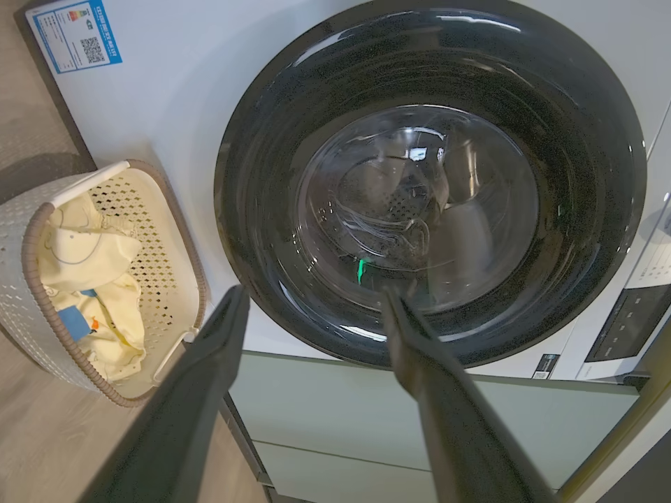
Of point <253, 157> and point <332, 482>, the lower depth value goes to point <253, 157>.
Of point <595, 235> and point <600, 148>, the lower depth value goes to point <600, 148>.
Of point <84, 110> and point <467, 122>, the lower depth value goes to point <467, 122>.
